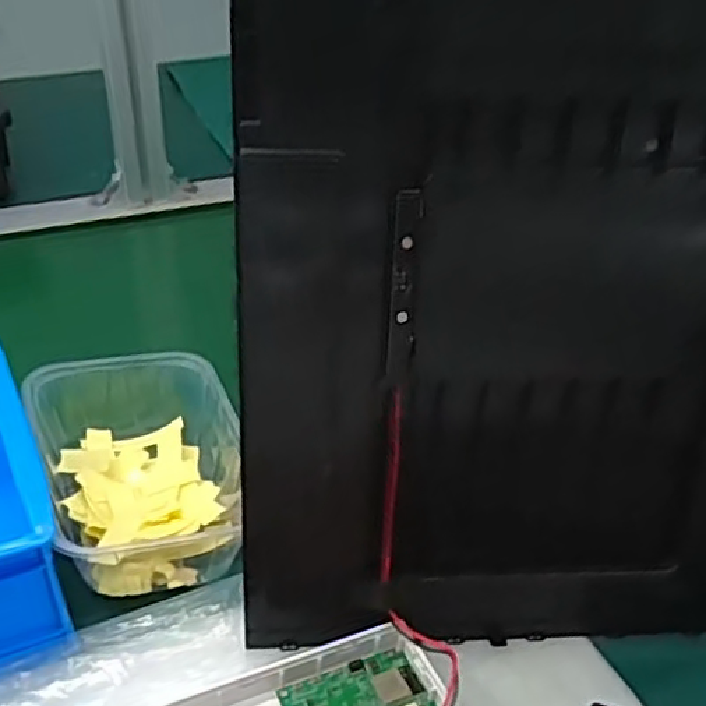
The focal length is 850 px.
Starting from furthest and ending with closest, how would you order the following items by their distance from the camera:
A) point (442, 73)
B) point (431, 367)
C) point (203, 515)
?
point (203, 515)
point (431, 367)
point (442, 73)

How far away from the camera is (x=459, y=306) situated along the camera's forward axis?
345mm

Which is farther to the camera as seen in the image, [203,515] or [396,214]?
[203,515]

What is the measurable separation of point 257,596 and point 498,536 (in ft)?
0.380

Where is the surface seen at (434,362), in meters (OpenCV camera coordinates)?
(0.033, 0.006, 0.351)

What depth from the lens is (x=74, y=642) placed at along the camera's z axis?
0.381 meters

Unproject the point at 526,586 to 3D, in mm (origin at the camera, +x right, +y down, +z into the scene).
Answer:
(84, 113, 400)

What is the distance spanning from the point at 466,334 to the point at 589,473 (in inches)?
3.78

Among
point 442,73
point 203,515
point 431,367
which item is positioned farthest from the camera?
point 203,515

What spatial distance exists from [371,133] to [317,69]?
0.028 metres

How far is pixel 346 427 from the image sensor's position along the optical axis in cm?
35.3

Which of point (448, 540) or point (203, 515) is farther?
point (203, 515)

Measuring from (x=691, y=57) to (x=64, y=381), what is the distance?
0.353m

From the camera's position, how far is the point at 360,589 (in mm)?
378

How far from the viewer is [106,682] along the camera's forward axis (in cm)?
36.7

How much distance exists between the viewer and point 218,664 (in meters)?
0.380

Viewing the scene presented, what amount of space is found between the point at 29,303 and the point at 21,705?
57.4cm

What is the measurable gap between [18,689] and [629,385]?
305 millimetres

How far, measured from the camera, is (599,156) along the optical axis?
0.336 meters

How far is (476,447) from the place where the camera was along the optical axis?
373 millimetres

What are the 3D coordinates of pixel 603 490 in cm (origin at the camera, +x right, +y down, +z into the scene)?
(11.5, 6.5, 39.1)

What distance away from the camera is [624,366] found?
0.368 metres

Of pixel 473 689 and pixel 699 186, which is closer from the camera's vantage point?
pixel 699 186
